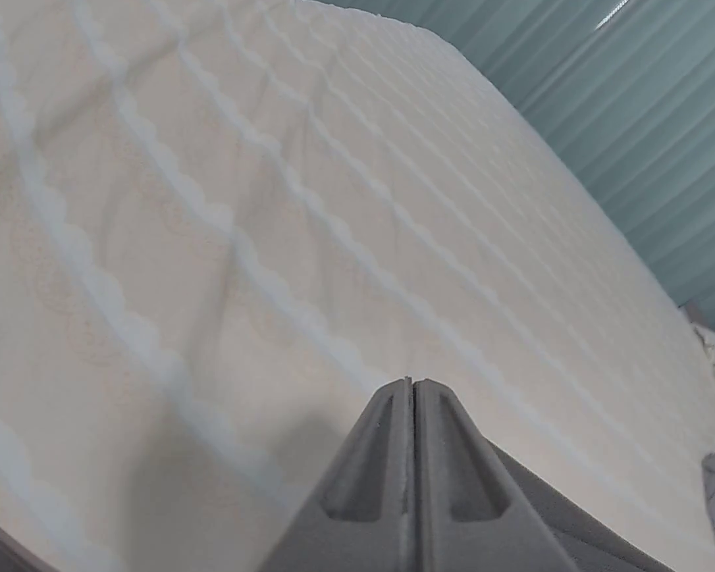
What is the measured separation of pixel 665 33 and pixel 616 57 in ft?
0.730

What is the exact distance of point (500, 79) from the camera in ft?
3.897

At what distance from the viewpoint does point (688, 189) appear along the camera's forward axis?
3.195ft

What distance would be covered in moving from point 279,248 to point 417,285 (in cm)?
11.3

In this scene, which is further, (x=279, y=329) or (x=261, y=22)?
(x=261, y=22)

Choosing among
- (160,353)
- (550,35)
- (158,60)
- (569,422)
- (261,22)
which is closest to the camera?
(160,353)

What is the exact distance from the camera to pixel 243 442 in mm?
156

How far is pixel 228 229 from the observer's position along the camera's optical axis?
0.656ft

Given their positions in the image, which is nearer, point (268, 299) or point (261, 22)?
point (268, 299)

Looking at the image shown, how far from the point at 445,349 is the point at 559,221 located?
19.04 inches

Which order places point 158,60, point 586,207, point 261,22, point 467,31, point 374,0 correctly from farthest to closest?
point 374,0, point 467,31, point 586,207, point 261,22, point 158,60

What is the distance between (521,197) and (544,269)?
0.513ft

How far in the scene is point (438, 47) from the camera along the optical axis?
0.794 meters

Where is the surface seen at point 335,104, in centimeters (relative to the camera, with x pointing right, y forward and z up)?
(-2.8, 33.5, 19.3)

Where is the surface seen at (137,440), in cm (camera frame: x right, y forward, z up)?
(-9.2, 13.0, -6.7)

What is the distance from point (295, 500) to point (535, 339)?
27.4cm

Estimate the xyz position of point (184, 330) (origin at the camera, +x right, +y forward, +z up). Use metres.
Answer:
(-0.084, 0.162, -0.024)

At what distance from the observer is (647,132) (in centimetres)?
96.1

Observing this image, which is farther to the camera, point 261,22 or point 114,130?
point 261,22

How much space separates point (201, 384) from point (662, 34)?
5.294 ft

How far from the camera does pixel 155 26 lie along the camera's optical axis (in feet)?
0.731

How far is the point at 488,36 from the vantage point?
110.8 cm

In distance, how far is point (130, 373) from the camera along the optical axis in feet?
0.461
